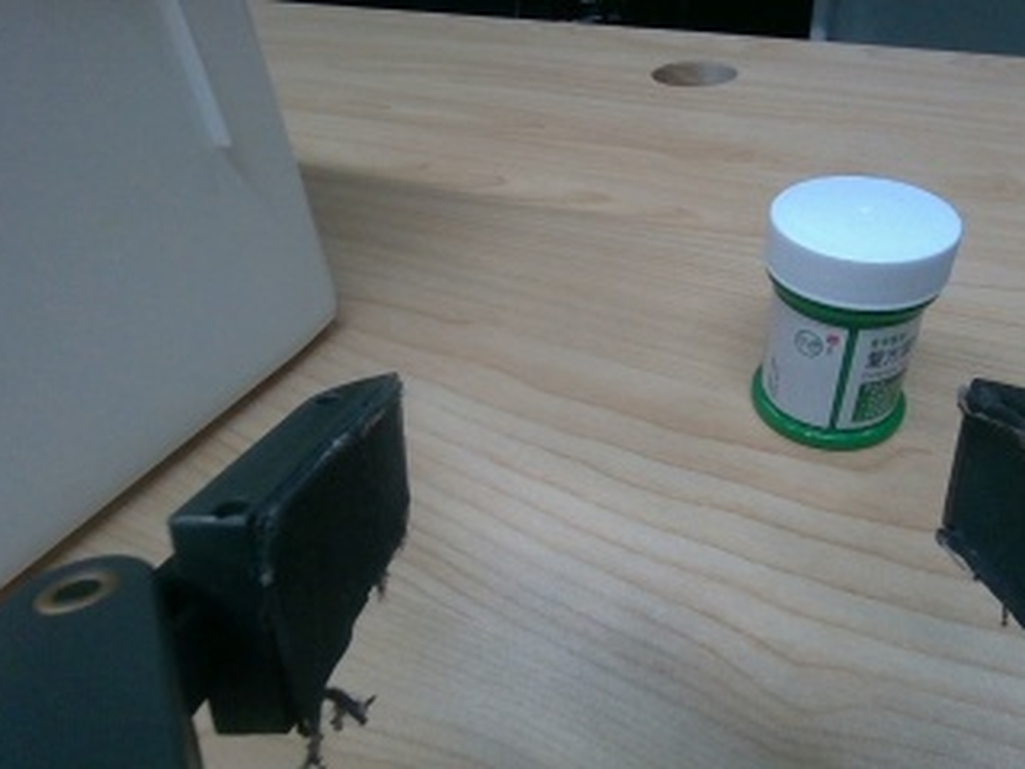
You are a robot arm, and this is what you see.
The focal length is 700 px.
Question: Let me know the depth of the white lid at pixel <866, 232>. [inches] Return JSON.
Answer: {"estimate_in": 5.8}

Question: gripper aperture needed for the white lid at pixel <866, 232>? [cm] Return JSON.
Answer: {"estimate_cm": 3.7}

